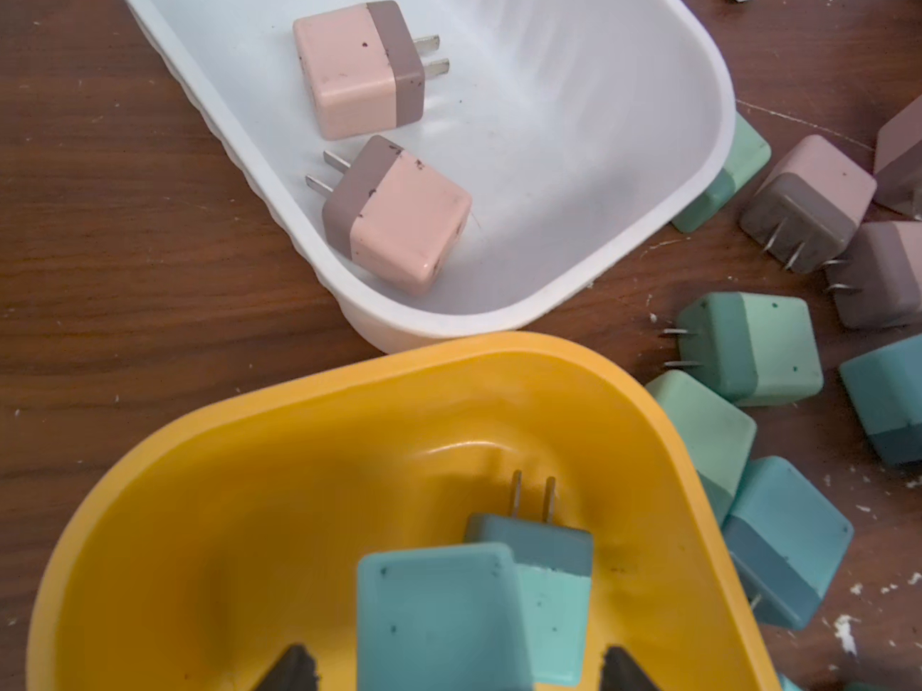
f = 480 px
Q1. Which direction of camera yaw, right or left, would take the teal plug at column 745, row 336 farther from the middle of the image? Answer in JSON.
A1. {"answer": "left"}

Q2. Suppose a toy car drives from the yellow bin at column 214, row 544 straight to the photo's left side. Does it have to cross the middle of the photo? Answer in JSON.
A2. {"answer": "no"}

